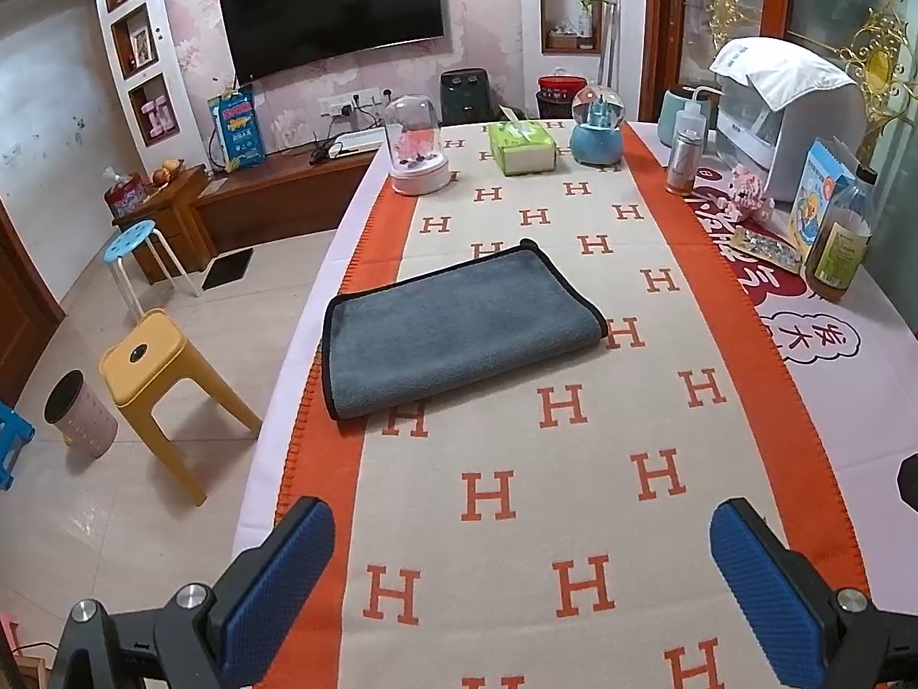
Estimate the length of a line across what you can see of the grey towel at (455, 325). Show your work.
Actual size ≈ 29.1 cm
Edges: (321, 366), (574, 290)
Size in the image = √((574 - 321)² + (366 - 290)²) = 264 px
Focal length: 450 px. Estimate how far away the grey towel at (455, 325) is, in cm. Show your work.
Depth = focal length × actual size / size in the image = 450 × 29.1 / 264 = 49.6 cm
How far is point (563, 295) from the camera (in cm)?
49.9
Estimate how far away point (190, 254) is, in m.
1.860
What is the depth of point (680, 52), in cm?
123.5
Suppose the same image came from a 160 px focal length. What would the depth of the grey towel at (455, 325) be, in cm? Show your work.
Depth = focal length × actual size / size in the image = 160 × 29.1 / 264 = 17.6 cm
